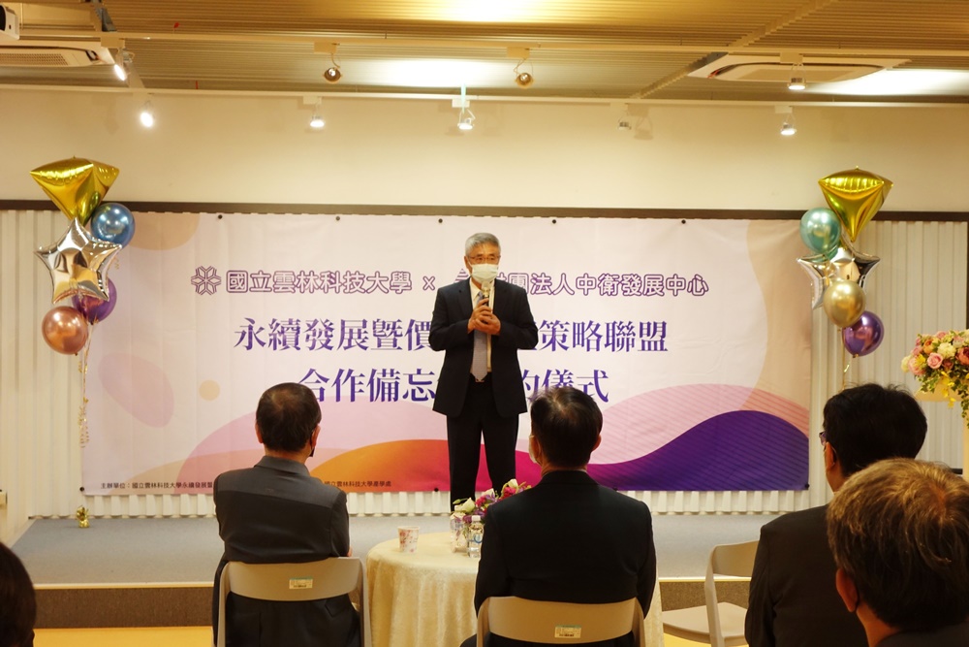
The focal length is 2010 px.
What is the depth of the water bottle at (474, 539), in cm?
678.0
